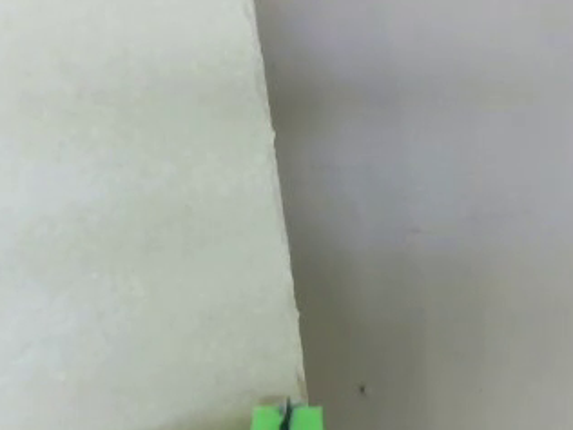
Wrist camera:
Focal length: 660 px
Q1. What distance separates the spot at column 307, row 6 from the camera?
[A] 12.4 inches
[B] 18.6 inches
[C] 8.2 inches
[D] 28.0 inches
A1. C

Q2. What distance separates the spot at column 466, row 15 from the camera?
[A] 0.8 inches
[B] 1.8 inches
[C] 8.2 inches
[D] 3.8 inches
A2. C

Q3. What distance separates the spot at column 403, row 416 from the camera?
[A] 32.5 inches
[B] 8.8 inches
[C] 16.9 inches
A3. B

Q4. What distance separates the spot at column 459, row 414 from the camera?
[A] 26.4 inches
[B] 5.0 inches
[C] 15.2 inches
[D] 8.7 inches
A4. D

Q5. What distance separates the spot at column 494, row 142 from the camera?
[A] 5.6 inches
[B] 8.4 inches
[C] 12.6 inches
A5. B

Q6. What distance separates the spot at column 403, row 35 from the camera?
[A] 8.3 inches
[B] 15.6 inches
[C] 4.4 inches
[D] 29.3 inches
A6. A

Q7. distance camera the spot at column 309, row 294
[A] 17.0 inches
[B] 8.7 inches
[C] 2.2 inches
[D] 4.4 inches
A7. B

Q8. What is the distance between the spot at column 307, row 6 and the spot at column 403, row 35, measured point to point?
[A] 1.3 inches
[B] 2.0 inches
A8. A

